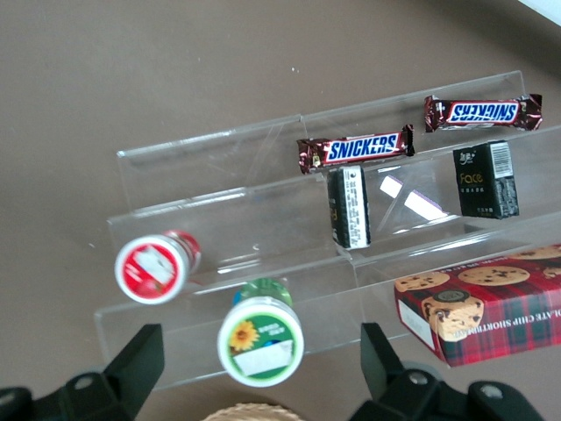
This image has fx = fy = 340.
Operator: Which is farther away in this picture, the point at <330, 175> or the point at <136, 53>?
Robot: The point at <136, 53>
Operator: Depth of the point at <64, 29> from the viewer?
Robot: Approx. 16.7in
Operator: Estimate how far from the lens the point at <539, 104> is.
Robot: Approx. 16.3in
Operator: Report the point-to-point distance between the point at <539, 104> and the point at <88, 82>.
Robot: Approx. 22.4in
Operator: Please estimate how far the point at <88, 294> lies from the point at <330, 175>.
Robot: Approx. 13.6in
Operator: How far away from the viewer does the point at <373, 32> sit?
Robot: Approx. 17.6in
